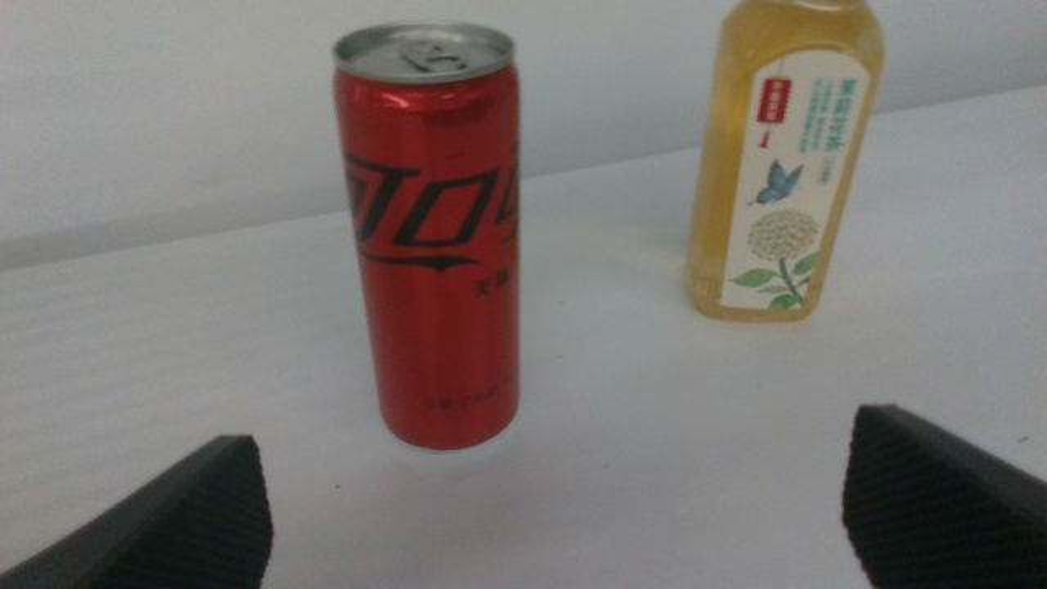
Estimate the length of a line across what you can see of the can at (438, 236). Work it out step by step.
Physical size ≈ 5.3 cm
Opposite edges: (355, 238), (517, 235)
Size in the image = √((517 - 355)² + (238 - 235)²) = 162 px
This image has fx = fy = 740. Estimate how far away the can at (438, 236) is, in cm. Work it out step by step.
Distance from the camera = focal length · physical size / size in the image = 740 · 5.3 / 162 = 24.2 cm
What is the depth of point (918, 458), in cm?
9.3
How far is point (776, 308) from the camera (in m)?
0.339
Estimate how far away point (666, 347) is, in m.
0.344
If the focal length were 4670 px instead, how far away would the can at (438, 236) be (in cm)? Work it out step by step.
Distance from the camera = focal length · physical size / size in the image = 4670 · 5.3 / 162 = 152.8 cm
